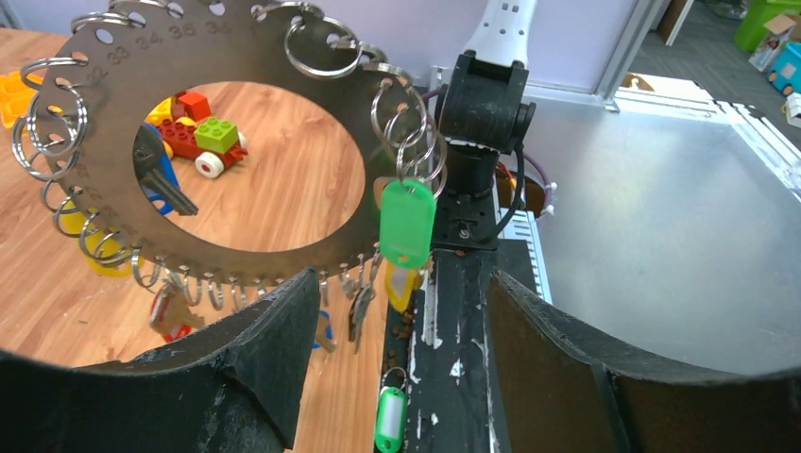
Q: Is the green key tag seen at (390, 420) further left than the gripper is? Return a boolean.
A: true
